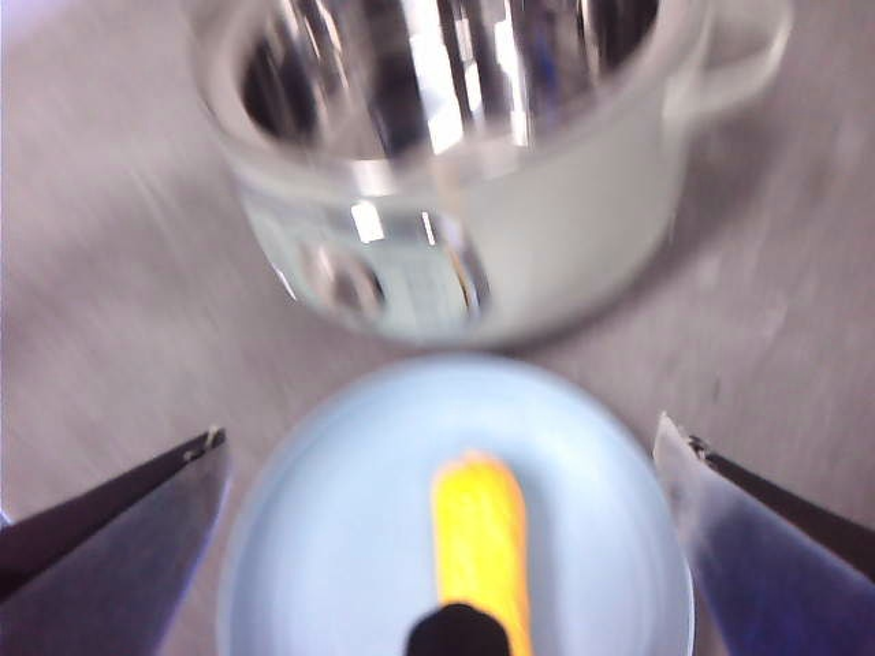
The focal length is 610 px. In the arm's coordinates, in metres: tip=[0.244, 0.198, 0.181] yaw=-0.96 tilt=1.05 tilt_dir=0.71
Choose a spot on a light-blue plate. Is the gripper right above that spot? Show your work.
Light-blue plate: at (330, 574)
Spot straight below the gripper: (498, 611)
Gap right in the image: about -0.081 m
Gap up in the image: about 0.026 m
Image right, in the arm's axes = (cos(yaw), sin(yaw)) = (cos(-0.96), sin(-0.96)) = (0.574, -0.819)
Image up, in the arm's axes = (-sin(yaw), cos(yaw)) = (0.819, 0.574)
Move = gap right * image right + gap up * image up = -0.081 * (0.574, -0.819) + 0.026 * (0.819, 0.574) = (-0.025, 0.081) m
Target = tip + move = (0.244, 0.198) + (-0.025, 0.081) = (0.219, 0.279) m
Distance to move = sqrt((-0.025)^2 + 0.081^2) = 0.085 m
Lined up (within 0.02 m)? 0.085 >= 0.02, so no
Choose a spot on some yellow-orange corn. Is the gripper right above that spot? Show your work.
Yellow-orange corn: at (479, 502)
Spot straight below the gripper: (498, 611)
Gap right in the image: about -0.006 m
Gap up in the image: about 0.040 m
Image right, in the arm's axes = (cos(yaw), sin(yaw)) = (cos(-0.96), sin(-0.96)) = (0.574, -0.819)
Image up, in the arm's axes = (-sin(yaw), cos(yaw)) = (0.819, 0.574)
Move = gap right * image right + gap up * image up = -0.006 * (0.574, -0.819) + 0.040 * (0.819, 0.574) = (0.029, 0.028) m
Target = tip + move = (0.244, 0.198) + (0.029, 0.028) = (0.273, 0.226) m
Distance to move = sqrt(0.029^2 + 0.028^2) = 0.040 m
Lined up (within 0.02 m)? 0.040 >= 0.02, so no
